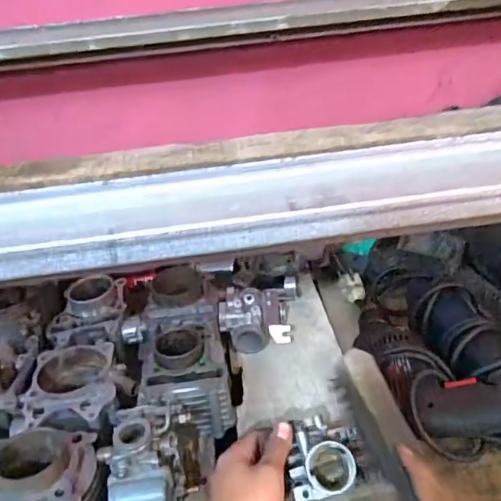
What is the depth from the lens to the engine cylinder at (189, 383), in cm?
61.9
